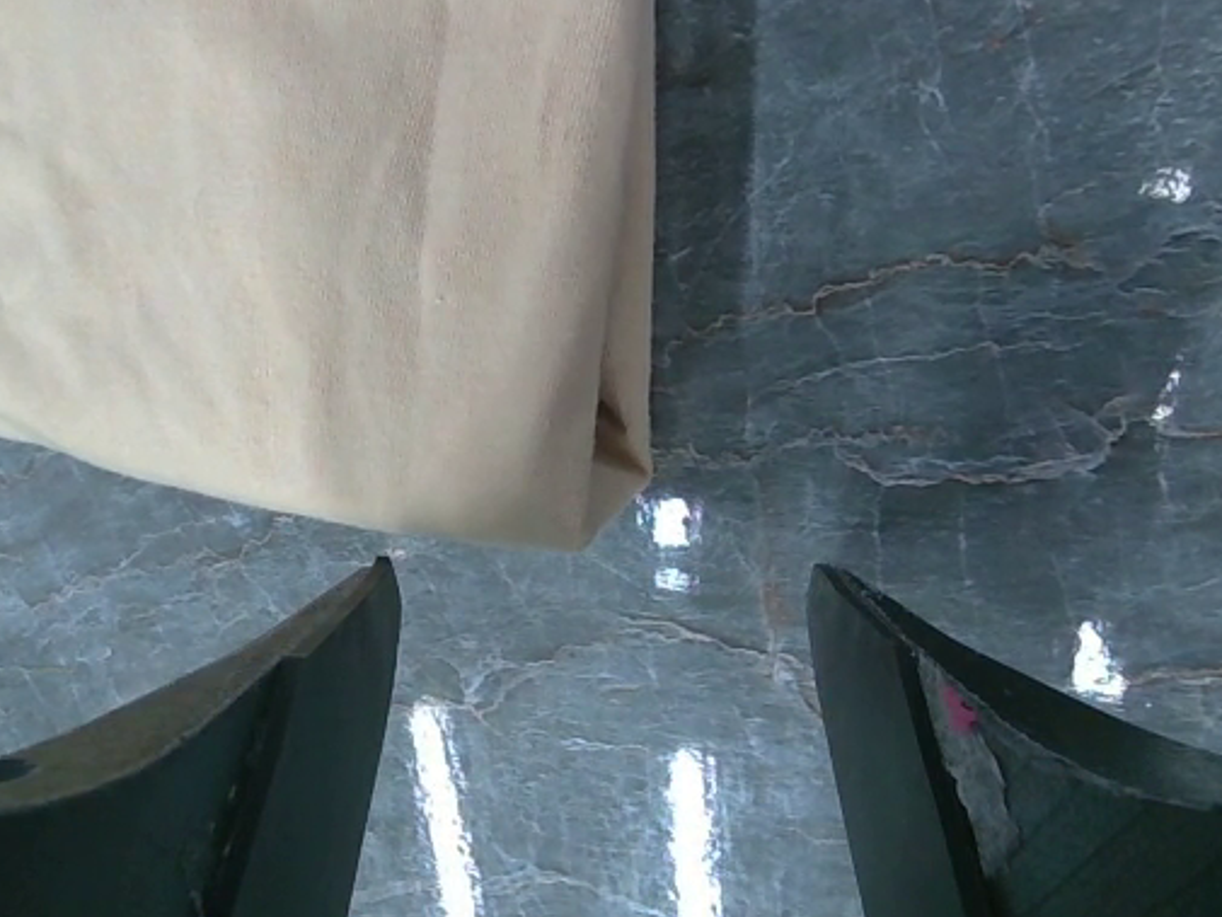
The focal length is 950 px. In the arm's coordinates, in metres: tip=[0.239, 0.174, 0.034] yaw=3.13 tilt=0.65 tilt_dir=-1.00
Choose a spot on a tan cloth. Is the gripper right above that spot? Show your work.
Tan cloth: at (250, 175)
Where the gripper would land: (654, 533)
Gap right in the image ≈ -0.057 m
Gap up in the image ≈ 0.062 m
Image right, in the arm's axes = (cos(yaw), sin(yaw)) = (cos(3.13), sin(3.13)) = (-1.000, 0.012)
Image up, in the arm's axes = (-sin(yaw), cos(yaw)) = (-0.012, -1.000)
Move = gap right × image right + gap up × image up = -0.057 × (-1.000, 0.012) + 0.062 × (-0.012, -1.000) = (0.056, -0.063) m
Goal = tip + move = (0.239, 0.174) + (0.056, -0.063) = (0.295, 0.111) m
Distance to move = √(0.056² + (-0.063)²) = 0.084 m
Lined up (within 0.02 m)? 0.084 ≥ 0.02, so no
